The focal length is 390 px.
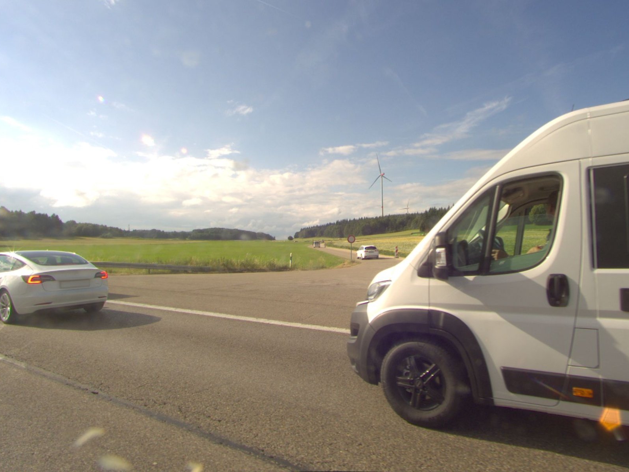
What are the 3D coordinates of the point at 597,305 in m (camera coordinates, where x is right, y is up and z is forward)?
(1.87, -0.44, 2.44)

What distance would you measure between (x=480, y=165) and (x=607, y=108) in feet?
2.87

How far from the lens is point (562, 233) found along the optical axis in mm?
2601

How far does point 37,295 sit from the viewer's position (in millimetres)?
7943

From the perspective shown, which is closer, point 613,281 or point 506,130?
point 613,281

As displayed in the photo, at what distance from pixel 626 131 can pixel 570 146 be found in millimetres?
324

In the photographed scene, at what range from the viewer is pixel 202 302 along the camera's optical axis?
10.7 m

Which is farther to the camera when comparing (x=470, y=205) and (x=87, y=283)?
(x=87, y=283)

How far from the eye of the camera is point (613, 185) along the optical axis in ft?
8.04

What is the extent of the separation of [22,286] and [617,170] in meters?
9.64

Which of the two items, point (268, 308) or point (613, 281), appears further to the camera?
point (268, 308)

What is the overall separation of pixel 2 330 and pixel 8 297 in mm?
1170

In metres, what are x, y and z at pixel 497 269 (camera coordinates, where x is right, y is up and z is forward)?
(1.39, -0.24, 2.84)

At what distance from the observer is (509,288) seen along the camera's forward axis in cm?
279

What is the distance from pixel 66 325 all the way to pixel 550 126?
8671mm

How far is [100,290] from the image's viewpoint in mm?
8863

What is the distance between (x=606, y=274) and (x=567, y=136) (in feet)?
3.14

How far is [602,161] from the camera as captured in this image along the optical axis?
8.26 ft

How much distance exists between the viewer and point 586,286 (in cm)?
249

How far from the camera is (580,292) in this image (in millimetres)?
2521

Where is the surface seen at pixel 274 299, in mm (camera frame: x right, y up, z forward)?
(-1110, -1757, 11030)

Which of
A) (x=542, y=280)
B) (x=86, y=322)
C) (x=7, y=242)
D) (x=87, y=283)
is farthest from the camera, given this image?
(x=7, y=242)

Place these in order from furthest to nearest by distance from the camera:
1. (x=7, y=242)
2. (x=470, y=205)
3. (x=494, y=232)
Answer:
(x=7, y=242)
(x=470, y=205)
(x=494, y=232)
